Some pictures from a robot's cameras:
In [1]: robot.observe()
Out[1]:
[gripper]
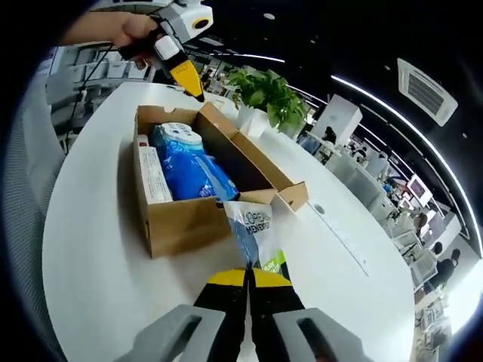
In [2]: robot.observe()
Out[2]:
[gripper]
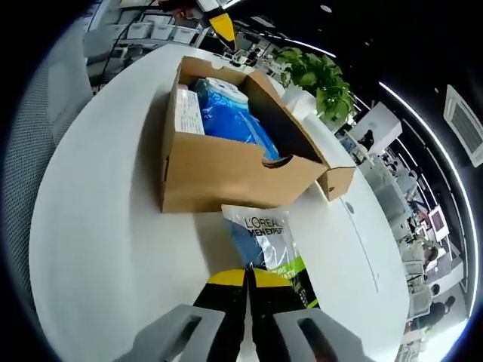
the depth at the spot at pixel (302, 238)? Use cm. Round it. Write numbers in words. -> Twenty-one centimetres.
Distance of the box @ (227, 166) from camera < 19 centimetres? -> Yes.
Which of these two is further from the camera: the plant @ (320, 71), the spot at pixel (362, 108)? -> The spot at pixel (362, 108).
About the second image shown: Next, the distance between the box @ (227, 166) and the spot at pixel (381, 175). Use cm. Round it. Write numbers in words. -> One hundred twelve centimetres.
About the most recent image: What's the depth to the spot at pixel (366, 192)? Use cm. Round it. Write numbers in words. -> Sixty-one centimetres.
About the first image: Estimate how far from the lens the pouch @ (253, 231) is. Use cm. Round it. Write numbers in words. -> Twelve centimetres.
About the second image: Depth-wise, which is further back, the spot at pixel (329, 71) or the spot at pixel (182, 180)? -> The spot at pixel (329, 71).
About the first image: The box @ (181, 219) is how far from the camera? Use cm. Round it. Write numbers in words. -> Thirteen centimetres.
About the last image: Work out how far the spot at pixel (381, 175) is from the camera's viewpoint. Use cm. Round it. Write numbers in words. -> Seventy-eight centimetres.
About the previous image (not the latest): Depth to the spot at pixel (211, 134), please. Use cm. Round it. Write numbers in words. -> Thirty centimetres.
